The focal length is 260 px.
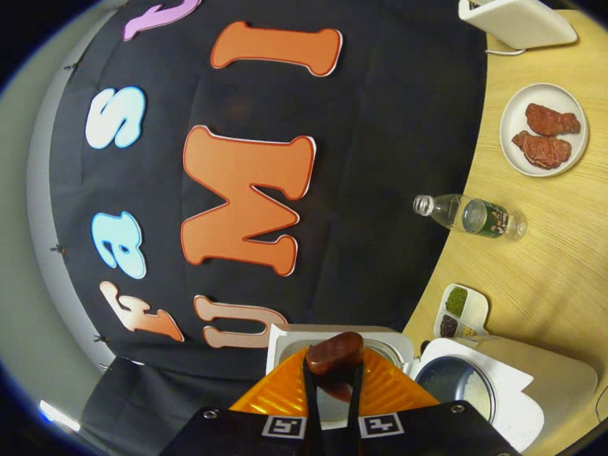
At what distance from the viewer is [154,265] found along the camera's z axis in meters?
0.652

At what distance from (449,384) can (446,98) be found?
2.219 ft

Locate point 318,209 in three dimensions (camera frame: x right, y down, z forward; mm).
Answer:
(33, -47, 578)

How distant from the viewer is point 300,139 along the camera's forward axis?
0.510 m

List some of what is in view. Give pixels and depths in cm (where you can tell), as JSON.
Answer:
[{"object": "clear bottle", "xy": [472, 216]}, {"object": "cooker", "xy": [465, 391]}, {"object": "small divided dish", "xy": [462, 309], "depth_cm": 45.0}, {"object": "white toaster", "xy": [516, 16]}]

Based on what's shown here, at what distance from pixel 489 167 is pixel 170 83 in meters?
0.775

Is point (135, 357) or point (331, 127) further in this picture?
point (135, 357)

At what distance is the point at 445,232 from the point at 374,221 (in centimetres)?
20.1

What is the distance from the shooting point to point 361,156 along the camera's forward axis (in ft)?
1.704

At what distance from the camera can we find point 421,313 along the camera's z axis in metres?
0.632

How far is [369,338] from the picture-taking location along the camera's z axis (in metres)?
0.313

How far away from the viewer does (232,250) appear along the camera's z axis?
0.624 m

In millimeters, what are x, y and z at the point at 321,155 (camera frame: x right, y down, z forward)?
(36, -178, 524)

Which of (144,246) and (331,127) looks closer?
(331,127)

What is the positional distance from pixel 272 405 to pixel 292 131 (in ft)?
1.741

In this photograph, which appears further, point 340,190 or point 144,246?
point 144,246

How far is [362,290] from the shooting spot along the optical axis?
0.641 m

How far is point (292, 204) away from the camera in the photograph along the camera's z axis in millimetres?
576
